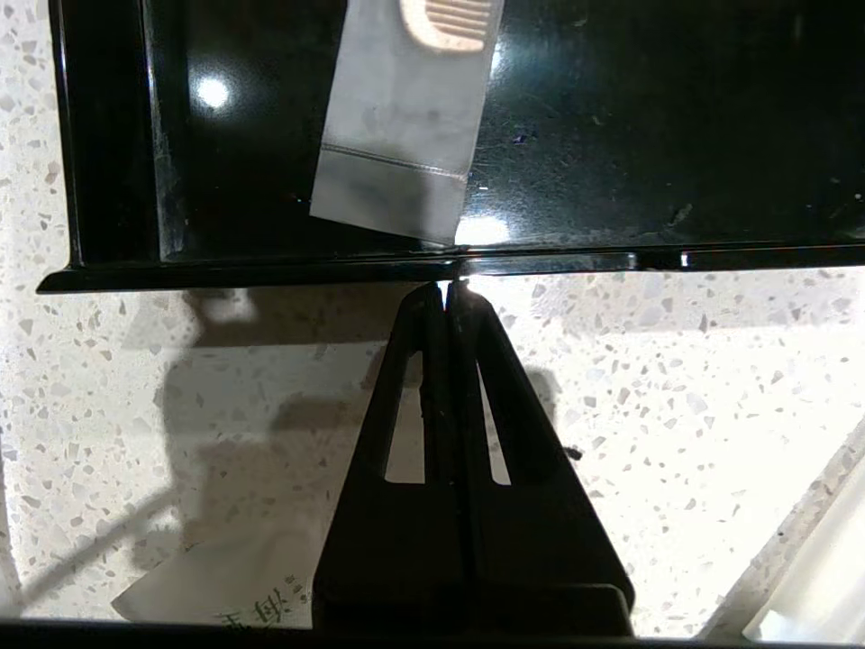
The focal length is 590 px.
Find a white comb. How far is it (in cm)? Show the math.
Position in the image: (432, 25)
Opposite edges: (405, 26), (488, 26)
Size in pixels = 488 - 405 = 83 px
Real size: about 2.1 cm
Distance from the camera = focal length * real size / size in pixels = 590 * 2.1 / 83 = 14.9 cm
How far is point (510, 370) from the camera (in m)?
0.104
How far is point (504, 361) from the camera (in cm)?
10.7
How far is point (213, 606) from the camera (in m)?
0.156
